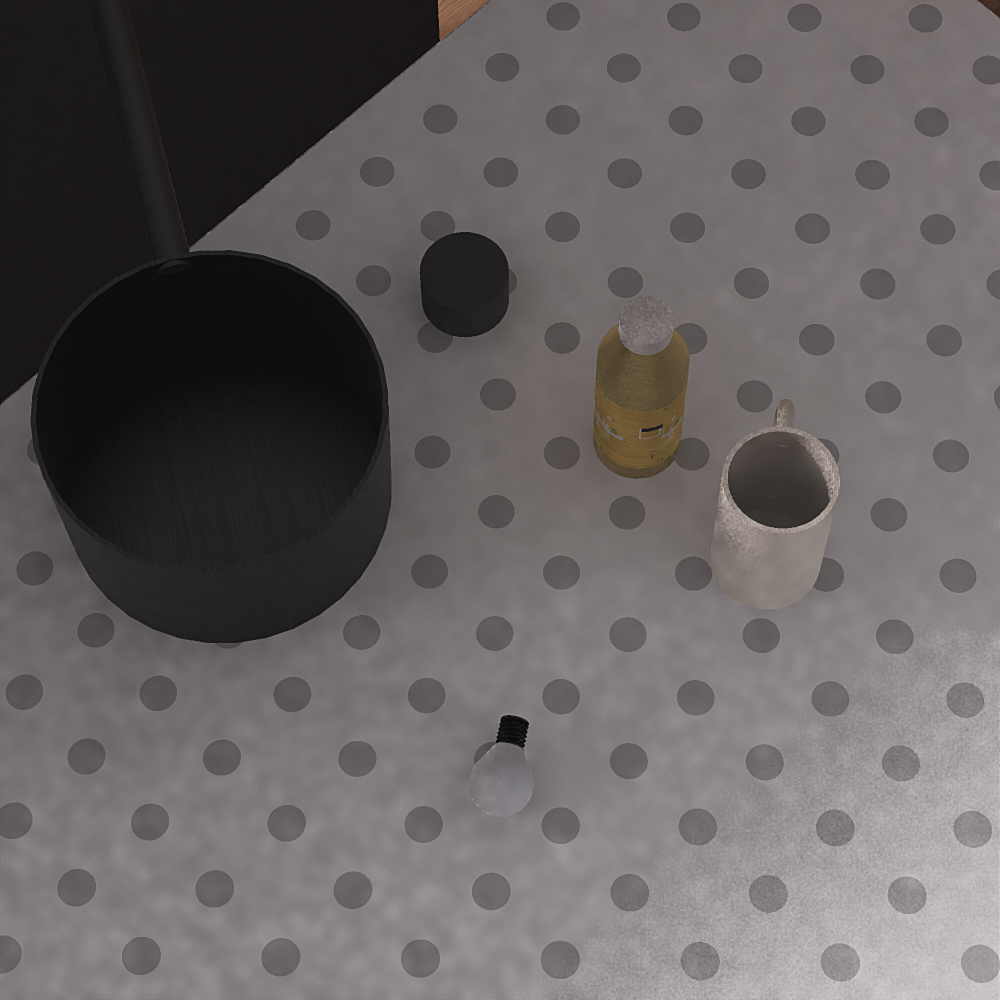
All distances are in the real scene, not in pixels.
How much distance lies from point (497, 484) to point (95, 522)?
0.784ft

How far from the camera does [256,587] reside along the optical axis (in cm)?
158.3

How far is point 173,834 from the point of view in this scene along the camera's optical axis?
1.609 m

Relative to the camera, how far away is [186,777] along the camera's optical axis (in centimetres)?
162.3

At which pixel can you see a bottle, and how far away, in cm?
(640, 390), 159.6 cm

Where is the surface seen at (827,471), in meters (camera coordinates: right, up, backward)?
(0.183, 0.016, -1.590)

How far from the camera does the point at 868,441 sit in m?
1.706

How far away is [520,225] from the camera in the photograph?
1769 millimetres

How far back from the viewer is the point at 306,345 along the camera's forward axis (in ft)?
5.587

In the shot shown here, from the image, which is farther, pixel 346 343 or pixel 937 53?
pixel 937 53

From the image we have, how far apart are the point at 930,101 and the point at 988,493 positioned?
0.273 meters

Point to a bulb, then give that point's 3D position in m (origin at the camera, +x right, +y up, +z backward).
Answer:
(504, 771), at (0.003, -0.151, -1.585)

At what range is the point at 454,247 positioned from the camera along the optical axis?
172.3 cm

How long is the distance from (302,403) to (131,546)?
0.444ft

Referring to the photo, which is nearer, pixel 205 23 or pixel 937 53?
pixel 937 53

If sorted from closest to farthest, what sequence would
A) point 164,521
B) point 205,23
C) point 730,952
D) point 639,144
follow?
1. point 730,952
2. point 164,521
3. point 639,144
4. point 205,23

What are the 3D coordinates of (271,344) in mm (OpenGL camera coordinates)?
(-138, 94, -1721)

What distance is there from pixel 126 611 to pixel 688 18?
1.748ft

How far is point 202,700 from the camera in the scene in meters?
1.642
